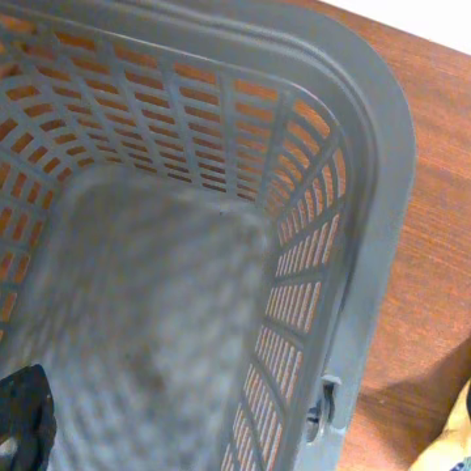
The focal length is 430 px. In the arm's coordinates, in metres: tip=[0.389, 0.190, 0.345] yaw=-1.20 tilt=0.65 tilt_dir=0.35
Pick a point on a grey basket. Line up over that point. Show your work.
Grey basket: pixel (158, 148)
Going straight down, the gripper lands at: (256, 335)
Error right in the picture: about -0.084 m
Error up in the picture: about 0.156 m
Picture right, in the arm's axes = (cos(yaw), sin(yaw)) = (cos(-1.20), sin(-1.20)) = (0.362, -0.932)
Picture up, in the arm's axes = (-sin(yaw), cos(yaw)) = (0.932, 0.362)
Move = error right * picture right + error up * picture up = -0.084 * (0.362, -0.932) + 0.156 * (0.932, 0.362) = (0.115, 0.135) m
New position = tip + move = (0.389, 0.190) + (0.115, 0.135) = (0.504, 0.325) m
Distance to move = sqrt(0.115^2 + 0.135^2) = 0.177 m
Lined up before moving (within 0.02 m)? 0.177 >= 0.02, so no
